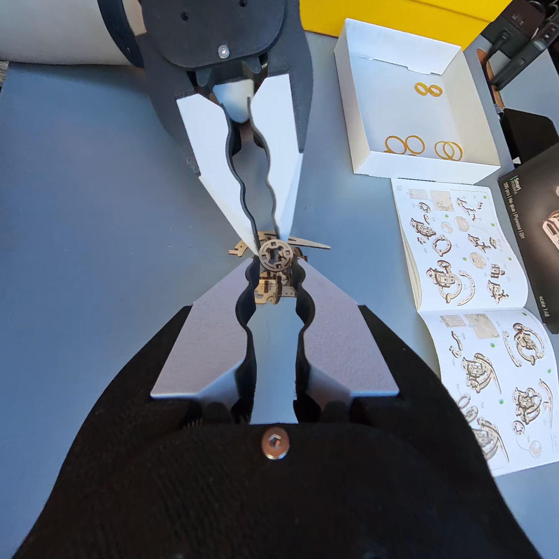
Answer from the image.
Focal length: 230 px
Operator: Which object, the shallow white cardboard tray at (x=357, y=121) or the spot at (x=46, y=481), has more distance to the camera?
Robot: shallow white cardboard tray at (x=357, y=121)
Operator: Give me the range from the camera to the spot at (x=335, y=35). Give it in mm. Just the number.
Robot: 309
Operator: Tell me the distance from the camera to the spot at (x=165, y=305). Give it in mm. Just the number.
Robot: 189
